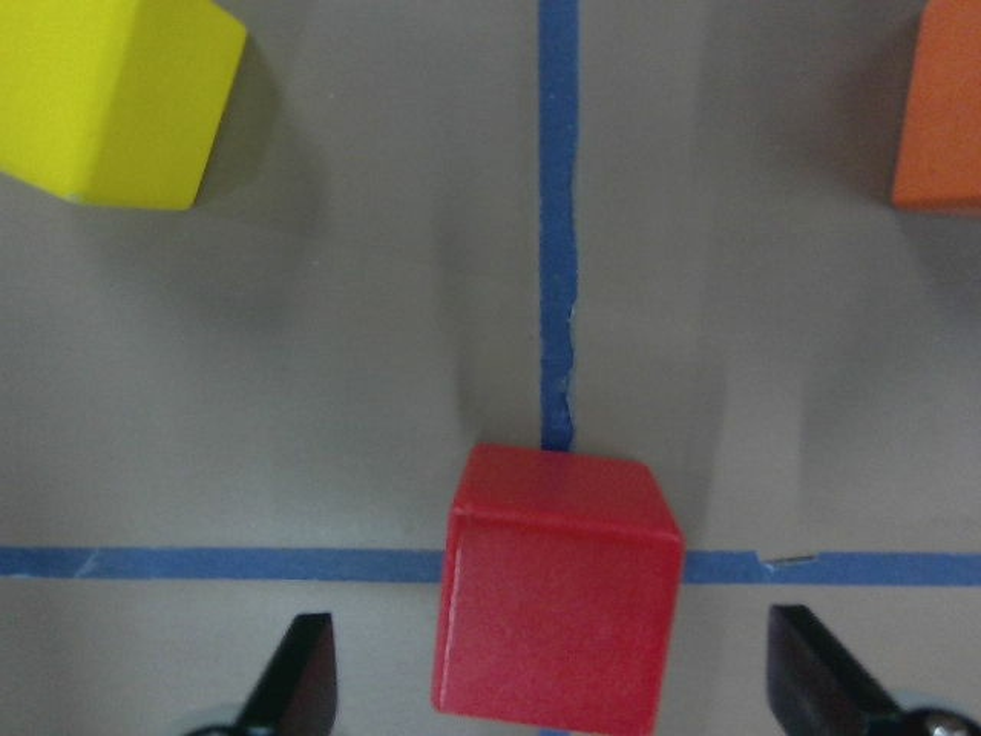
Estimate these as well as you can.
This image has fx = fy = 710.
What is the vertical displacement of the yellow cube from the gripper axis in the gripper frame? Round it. Nudge it 0.11 m up.
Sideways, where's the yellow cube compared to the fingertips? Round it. It comes to 0.09 m left.
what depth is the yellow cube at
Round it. Maybe 0.14 m.
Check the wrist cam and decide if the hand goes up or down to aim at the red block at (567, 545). Looks like up.
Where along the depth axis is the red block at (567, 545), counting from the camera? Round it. The depth is 0.15 m.
